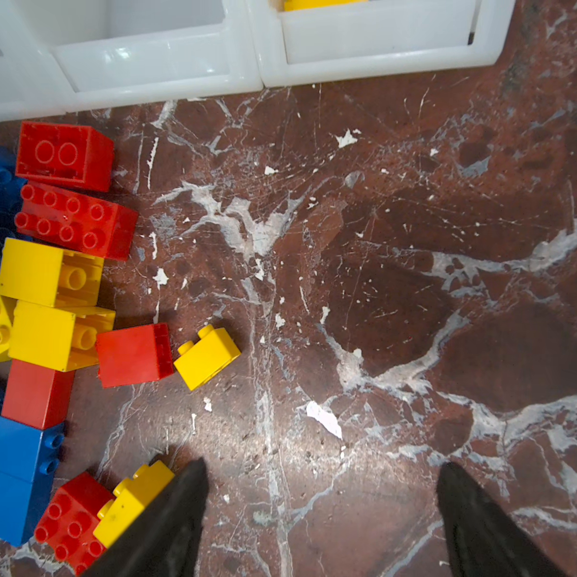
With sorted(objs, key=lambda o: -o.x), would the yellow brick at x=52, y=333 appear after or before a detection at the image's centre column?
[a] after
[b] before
a

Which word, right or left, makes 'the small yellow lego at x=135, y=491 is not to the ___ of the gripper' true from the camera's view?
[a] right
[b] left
a

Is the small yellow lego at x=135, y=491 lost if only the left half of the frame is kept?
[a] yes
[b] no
b

